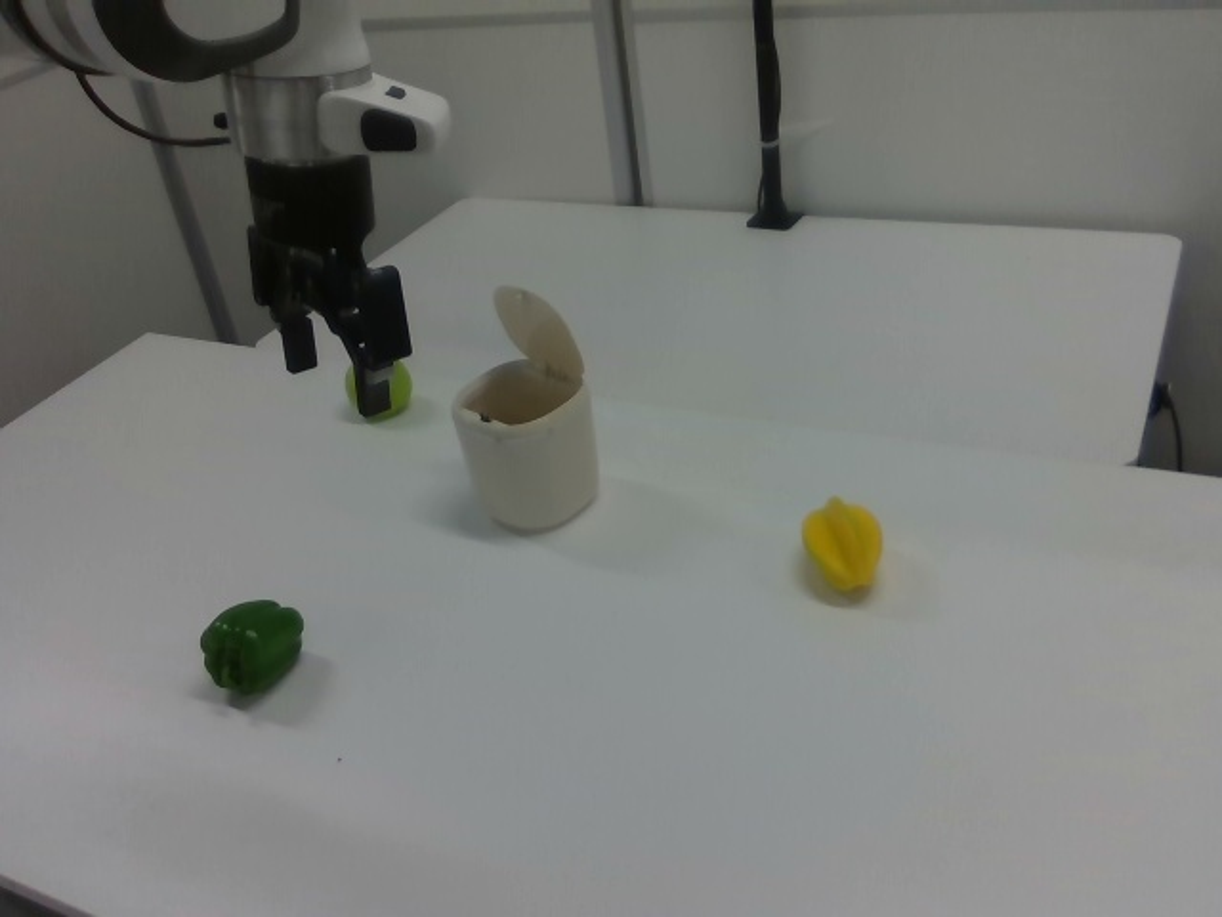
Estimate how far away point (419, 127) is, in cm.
67.9
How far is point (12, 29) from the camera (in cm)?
62.3
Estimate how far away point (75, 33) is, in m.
0.584
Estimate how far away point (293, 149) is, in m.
0.675
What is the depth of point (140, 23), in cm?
56.7
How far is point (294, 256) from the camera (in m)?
0.754
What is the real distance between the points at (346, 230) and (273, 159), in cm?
5.8
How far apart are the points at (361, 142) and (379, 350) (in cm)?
12.5
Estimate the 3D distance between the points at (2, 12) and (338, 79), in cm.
17.5
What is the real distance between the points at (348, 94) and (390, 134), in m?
0.032
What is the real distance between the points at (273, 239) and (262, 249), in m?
0.077
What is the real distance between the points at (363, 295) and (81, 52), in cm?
19.6
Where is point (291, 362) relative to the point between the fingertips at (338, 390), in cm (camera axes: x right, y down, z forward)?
-3.7, -2.1, 1.6
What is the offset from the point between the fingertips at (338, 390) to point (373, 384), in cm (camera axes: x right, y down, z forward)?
3.4, -0.1, -5.2
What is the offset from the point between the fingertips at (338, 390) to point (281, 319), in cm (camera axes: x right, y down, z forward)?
-3.9, -4.9, -0.1
